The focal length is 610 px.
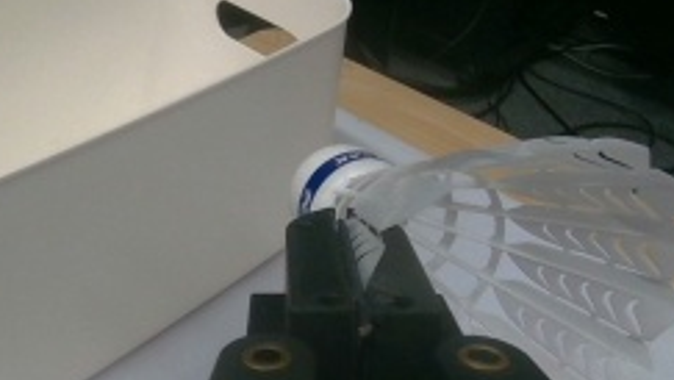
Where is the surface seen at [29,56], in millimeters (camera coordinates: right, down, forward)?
(-192, -83, 363)

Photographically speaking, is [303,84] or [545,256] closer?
[545,256]

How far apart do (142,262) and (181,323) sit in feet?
0.23

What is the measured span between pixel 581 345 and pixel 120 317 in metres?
0.21

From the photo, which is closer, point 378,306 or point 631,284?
point 378,306

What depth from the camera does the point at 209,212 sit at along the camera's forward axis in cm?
28.7

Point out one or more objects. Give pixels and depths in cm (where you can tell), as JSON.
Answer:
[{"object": "shuttlecock", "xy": [539, 245]}, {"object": "white bin", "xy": [109, 245], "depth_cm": 24.5}]

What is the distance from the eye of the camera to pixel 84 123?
0.41 meters

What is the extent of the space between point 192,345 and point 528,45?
1.68m

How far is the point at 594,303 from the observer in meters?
0.15

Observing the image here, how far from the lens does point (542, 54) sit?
1922 millimetres

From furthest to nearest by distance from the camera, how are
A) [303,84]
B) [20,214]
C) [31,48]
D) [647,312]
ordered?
[31,48] > [303,84] > [20,214] > [647,312]

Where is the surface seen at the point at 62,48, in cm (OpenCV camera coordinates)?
(-17.7, -9.1, 37.8)

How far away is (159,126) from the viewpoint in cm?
23.2

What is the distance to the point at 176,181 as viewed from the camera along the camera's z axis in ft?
0.84

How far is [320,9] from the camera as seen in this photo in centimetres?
33.4

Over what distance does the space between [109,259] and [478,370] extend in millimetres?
214

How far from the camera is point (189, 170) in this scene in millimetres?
260
